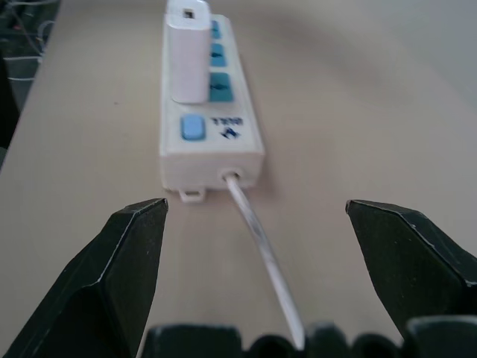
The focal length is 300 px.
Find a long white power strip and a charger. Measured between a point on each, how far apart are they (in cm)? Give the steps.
Long white power strip: at (212, 145), depth ≈ 16.8 cm
Charger: at (187, 51), depth ≈ 16.3 cm
Offset across the image ≈ 5.4 cm
Depth offset = 16.8 - 16.3 = 0.5 cm
Distance = sqrt(offset across the image^2 + depth offset^2) = sqrt(5.4^2 + 0.5^2) = 5.4 cm
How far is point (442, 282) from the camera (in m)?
0.062
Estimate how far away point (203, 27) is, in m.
0.157
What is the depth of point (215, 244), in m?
0.164
